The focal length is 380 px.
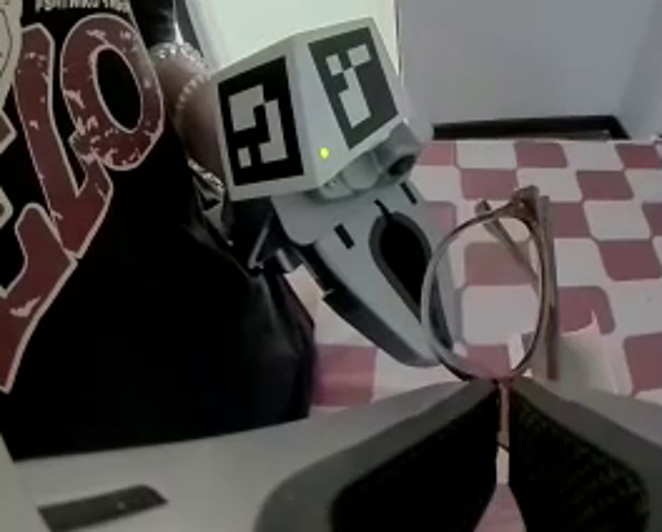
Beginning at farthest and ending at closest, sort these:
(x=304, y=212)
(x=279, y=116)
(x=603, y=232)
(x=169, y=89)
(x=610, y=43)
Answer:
(x=610, y=43) > (x=603, y=232) > (x=169, y=89) > (x=304, y=212) > (x=279, y=116)

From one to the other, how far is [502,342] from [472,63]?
128.1cm

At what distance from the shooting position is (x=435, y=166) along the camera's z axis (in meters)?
0.54

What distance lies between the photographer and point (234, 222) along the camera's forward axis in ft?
0.74

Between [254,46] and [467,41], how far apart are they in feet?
3.27

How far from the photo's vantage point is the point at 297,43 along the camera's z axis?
148mm

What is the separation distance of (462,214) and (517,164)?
13.5 cm

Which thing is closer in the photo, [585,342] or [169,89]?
[169,89]

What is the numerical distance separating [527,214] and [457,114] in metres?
1.56

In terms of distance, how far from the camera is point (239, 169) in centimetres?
19.3

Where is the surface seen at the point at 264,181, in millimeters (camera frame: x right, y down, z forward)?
(-32, -38, 183)

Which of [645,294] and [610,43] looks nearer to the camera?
[645,294]

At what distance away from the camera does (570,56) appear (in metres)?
1.14

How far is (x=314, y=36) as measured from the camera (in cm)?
15.5

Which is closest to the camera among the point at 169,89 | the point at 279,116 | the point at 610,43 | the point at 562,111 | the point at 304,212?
the point at 279,116

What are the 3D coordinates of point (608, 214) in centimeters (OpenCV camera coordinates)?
(36.9, -6.0, 41.8)

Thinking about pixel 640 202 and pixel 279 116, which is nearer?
pixel 279 116

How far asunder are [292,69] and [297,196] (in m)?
0.06

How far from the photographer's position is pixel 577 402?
0.08 metres

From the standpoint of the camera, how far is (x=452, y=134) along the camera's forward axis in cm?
156.4

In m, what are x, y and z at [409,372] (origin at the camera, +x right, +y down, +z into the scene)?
(0.076, 0.112, 0.395)

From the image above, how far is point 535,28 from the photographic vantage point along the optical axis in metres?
1.08

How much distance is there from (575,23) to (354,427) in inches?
61.92
